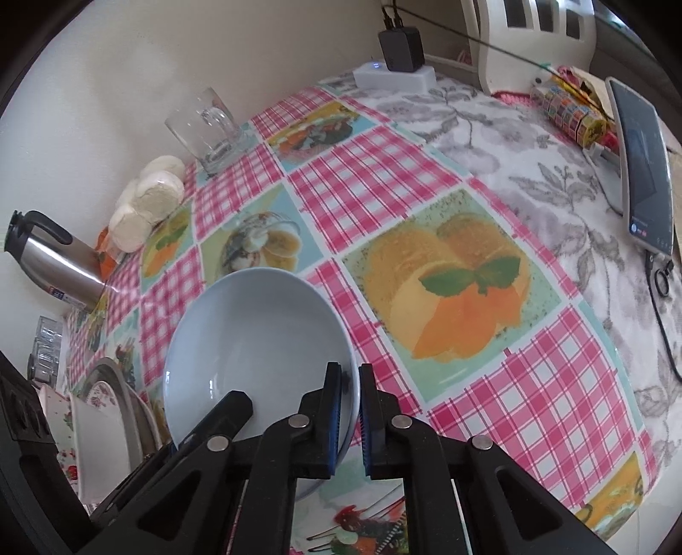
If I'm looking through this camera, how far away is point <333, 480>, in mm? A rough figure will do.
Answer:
136 millimetres
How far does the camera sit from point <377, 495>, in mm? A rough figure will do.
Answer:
125 millimetres
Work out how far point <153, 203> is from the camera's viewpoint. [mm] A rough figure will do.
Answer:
287 millimetres
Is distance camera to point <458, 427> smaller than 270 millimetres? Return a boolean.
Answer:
true
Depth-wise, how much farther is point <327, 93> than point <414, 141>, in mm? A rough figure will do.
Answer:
91 millimetres
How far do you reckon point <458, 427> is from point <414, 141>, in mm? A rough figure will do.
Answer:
246 millimetres
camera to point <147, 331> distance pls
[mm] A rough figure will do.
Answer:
244 millimetres
